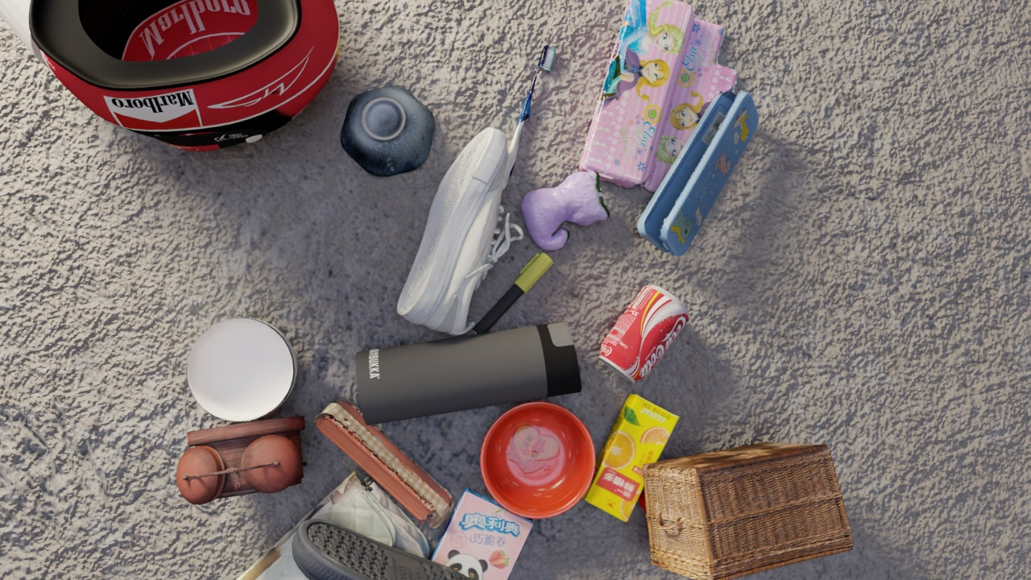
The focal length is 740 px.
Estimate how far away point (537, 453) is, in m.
0.822
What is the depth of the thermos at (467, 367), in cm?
82.6
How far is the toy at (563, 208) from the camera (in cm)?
86.7
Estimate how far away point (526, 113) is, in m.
0.874
